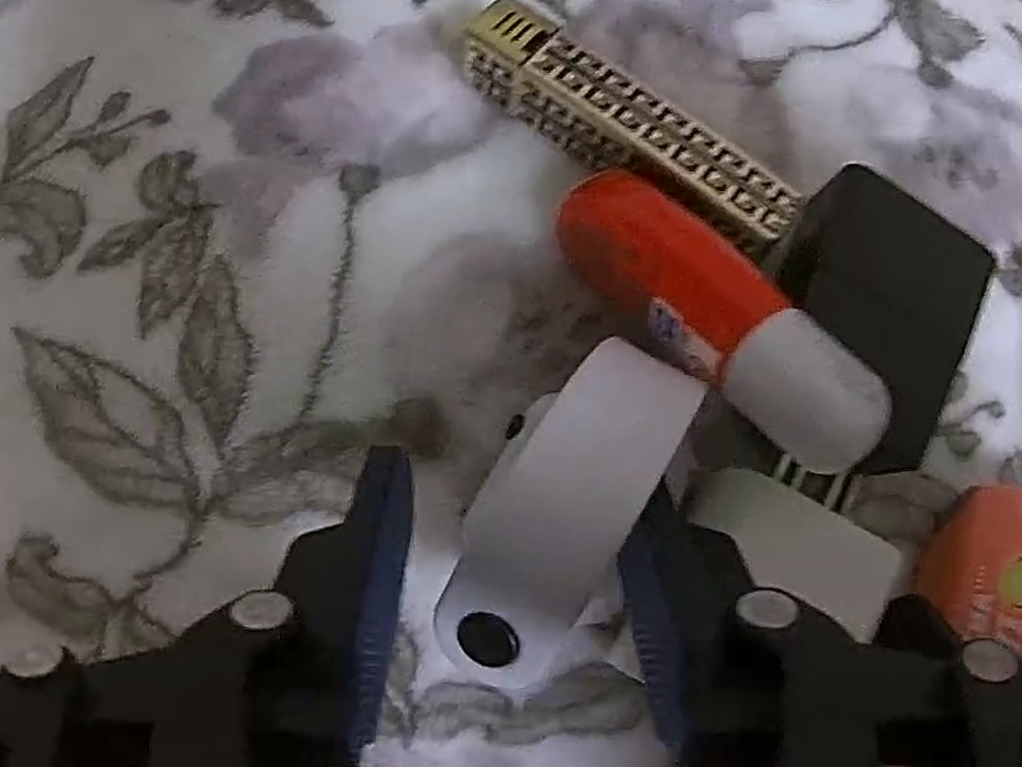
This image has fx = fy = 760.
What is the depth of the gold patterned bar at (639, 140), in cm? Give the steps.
Physical size ~ 7.9 cm
Edge pixels: (472, 27), (780, 236)
Apparent size = sqrt((780 - 472)**2 + (236 - 27)**2) = 372 px
Depth = focal length * physical size / apparent size = 760 * 7.9 / 372 = 16.1 cm
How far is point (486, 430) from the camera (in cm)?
15.0
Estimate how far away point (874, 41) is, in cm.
19.1
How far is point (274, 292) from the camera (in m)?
0.16
